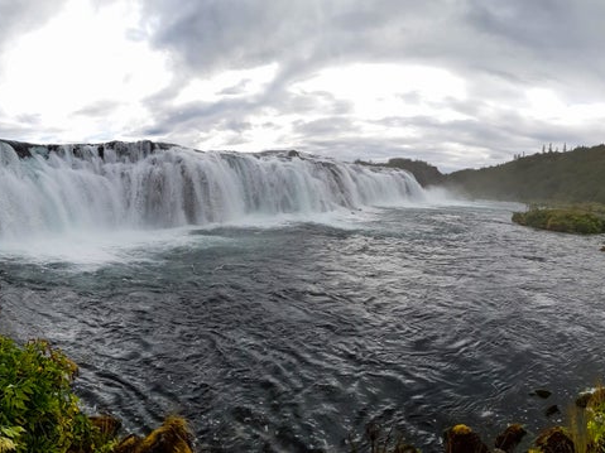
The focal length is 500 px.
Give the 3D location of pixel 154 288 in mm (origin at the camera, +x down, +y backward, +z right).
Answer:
(1570, -12408, -3768)

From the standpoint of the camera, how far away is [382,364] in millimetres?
8547

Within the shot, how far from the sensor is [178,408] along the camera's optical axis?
647cm

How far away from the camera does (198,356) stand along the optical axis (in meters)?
8.26

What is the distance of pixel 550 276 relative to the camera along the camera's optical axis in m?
16.7

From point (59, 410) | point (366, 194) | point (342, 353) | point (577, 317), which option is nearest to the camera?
point (59, 410)

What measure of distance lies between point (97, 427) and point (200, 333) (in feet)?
14.0

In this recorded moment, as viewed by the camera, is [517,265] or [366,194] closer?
[517,265]

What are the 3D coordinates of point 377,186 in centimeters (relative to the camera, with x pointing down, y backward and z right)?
(-414, -5317, 735)

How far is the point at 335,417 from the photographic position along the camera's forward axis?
6.69 metres

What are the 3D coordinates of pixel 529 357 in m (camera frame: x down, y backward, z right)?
(2.27, -9.34, 3.86)

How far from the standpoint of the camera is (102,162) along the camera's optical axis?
1014 inches

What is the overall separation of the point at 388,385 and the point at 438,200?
64.8 metres

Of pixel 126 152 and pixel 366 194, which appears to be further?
pixel 366 194

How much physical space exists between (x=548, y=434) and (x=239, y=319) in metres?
5.94

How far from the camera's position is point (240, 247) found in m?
19.4

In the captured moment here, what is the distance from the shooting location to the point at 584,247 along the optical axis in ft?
78.1

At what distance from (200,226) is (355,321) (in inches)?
674

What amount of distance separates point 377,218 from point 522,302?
872 inches

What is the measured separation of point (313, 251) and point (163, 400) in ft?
43.5

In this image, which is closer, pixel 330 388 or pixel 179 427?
pixel 179 427

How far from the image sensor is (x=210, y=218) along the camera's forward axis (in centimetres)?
2818

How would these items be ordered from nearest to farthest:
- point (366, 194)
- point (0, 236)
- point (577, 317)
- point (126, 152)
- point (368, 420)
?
point (368, 420) → point (577, 317) → point (0, 236) → point (126, 152) → point (366, 194)
